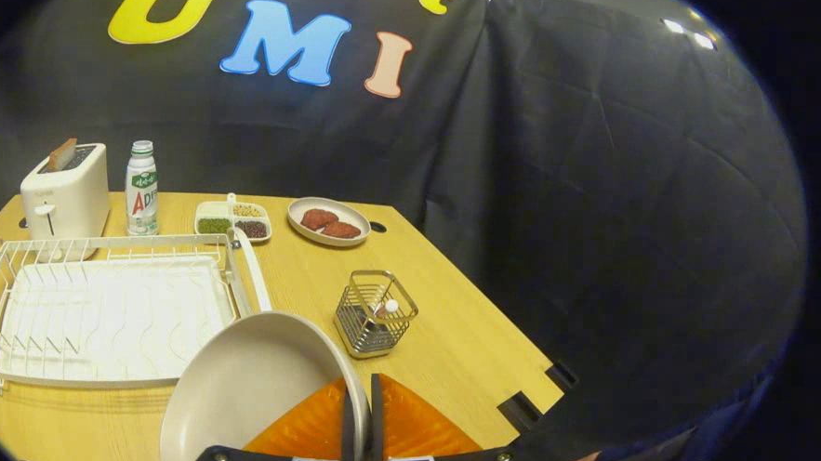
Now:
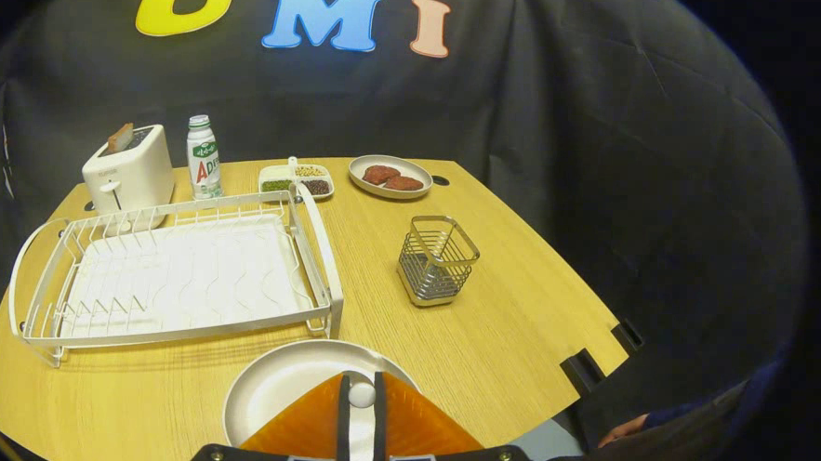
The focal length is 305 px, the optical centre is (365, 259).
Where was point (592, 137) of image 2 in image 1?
[531, 184]
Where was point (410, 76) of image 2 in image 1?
[358, 116]
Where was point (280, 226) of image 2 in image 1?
[215, 271]
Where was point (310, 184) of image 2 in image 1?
[247, 225]
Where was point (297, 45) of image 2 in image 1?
[254, 72]
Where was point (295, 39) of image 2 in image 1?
[253, 65]
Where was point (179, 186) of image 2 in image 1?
[114, 214]
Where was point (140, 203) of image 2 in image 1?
[74, 231]
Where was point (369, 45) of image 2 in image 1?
[325, 79]
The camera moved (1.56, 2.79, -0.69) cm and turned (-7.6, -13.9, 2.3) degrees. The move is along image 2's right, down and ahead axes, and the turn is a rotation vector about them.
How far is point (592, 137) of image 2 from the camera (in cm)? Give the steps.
In image 1: (531, 184)
Lens distortion: too large to triangulate
Depth: about 72.7 cm
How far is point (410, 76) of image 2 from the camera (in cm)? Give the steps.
In image 1: (358, 116)
Lens distortion: too large to triangulate
Depth: about 81.2 cm
